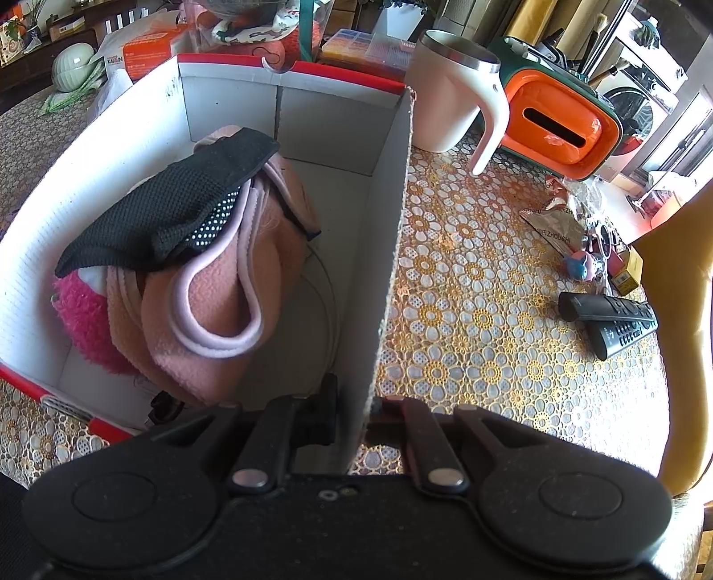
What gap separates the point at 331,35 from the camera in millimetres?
387

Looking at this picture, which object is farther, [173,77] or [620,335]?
[620,335]

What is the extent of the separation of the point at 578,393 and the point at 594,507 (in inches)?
10.81

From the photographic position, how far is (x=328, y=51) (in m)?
0.358

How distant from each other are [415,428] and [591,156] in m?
0.459

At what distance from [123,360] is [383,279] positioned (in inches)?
5.44

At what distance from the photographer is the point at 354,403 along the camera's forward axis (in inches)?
4.29

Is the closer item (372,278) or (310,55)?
(372,278)

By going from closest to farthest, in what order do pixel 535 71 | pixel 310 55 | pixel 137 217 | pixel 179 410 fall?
1. pixel 137 217
2. pixel 179 410
3. pixel 535 71
4. pixel 310 55

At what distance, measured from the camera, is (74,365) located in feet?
0.582

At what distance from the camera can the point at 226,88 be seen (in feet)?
0.749

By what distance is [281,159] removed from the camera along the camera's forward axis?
201 millimetres

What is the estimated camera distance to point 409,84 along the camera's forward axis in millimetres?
295

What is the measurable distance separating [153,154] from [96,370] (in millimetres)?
190

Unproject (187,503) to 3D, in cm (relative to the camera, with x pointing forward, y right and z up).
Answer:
(4.5, -2.8, -3.4)

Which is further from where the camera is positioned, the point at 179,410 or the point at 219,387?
the point at 179,410

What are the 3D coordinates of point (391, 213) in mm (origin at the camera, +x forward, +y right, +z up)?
(165, 21, 47)

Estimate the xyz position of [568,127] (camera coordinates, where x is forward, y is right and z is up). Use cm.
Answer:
(30.4, 27.3, 22.2)

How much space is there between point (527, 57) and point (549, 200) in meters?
0.178

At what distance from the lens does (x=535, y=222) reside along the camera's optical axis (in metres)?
0.326

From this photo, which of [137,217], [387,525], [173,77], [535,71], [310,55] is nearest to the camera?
[387,525]

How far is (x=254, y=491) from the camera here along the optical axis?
5.2cm

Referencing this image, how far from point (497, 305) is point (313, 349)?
0.542ft
